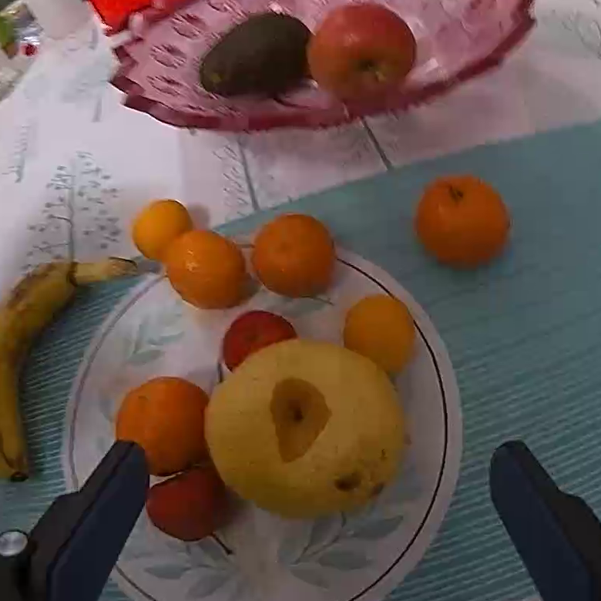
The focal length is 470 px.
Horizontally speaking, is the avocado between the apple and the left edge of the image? Yes
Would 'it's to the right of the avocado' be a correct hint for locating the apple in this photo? Yes
